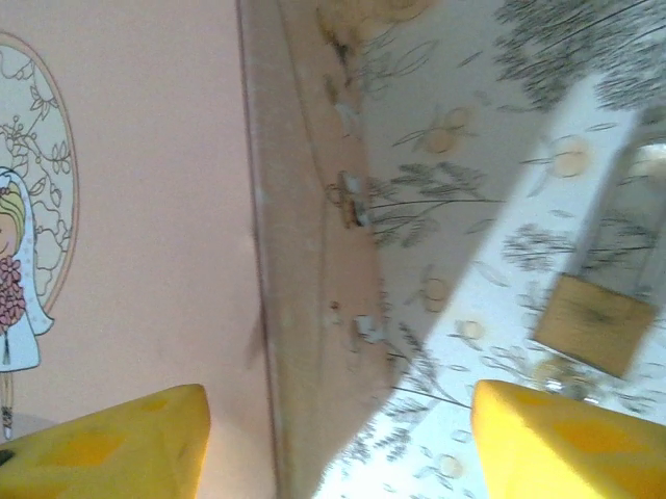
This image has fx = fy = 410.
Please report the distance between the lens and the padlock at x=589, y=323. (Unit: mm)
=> 138
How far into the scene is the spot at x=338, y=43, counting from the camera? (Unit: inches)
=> 6.6
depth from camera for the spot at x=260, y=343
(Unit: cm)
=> 9.5
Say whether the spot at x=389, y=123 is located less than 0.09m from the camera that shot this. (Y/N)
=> N
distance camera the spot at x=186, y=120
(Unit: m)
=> 0.105
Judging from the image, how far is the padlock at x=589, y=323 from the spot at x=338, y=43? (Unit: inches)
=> 5.7
